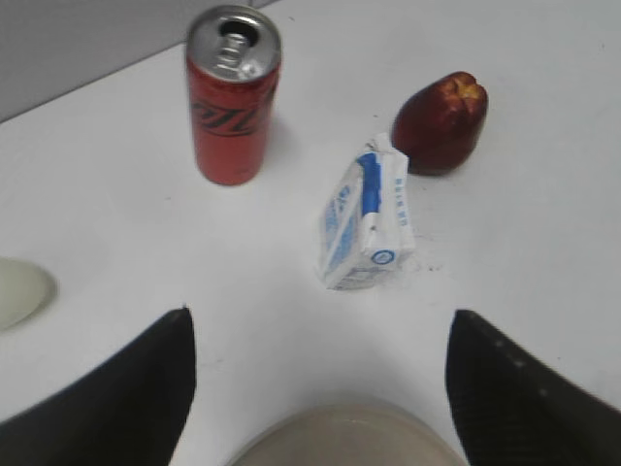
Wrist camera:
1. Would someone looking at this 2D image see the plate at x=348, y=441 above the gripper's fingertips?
No.
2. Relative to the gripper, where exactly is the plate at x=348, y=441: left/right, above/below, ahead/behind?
Right by 20mm / down by 175mm / forward by 144mm.
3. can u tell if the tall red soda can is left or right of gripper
Left.
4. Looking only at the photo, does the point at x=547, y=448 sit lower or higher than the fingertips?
Lower.
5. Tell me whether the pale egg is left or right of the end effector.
Left.
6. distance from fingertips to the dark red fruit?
Approx. 294mm.
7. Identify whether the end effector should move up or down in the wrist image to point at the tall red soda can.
Up.
